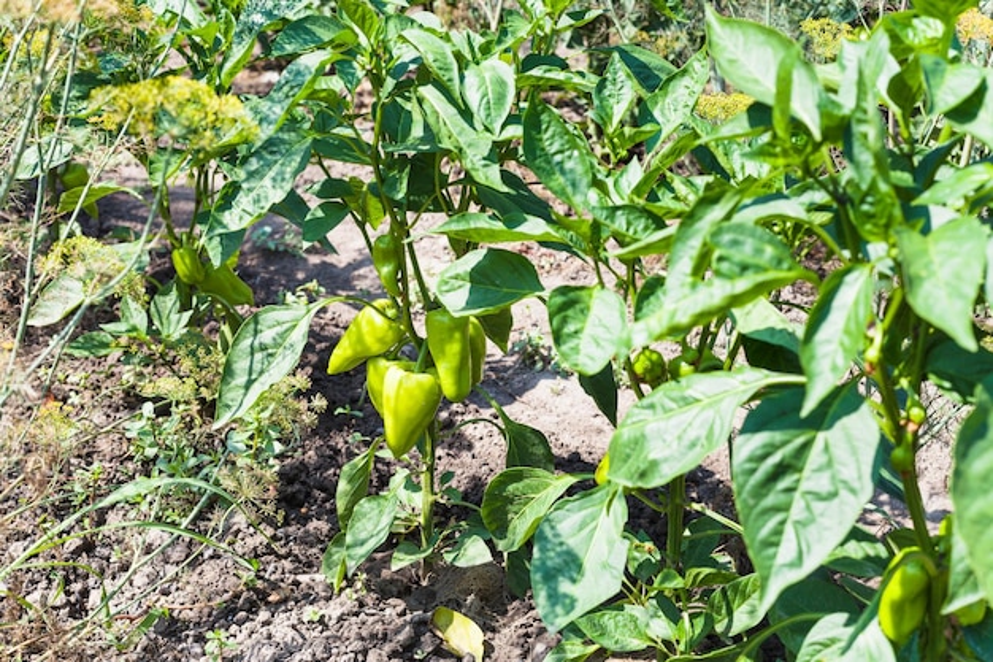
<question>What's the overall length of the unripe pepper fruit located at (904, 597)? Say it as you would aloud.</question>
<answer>Seven centimetres.</answer>
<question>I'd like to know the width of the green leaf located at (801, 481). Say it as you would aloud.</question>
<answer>Nine centimetres.</answer>
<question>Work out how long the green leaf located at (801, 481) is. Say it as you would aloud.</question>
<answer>Sixteen centimetres.</answer>
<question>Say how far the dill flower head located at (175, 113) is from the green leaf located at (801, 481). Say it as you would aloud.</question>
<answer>Fifty-eight centimetres.</answer>
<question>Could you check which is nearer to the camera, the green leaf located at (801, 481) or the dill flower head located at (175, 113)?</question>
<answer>The green leaf.</answer>
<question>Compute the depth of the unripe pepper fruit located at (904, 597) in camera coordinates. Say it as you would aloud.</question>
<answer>One hundred nineteen centimetres.</answer>
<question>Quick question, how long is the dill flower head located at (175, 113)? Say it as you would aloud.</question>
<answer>Fourteen centimetres.</answer>
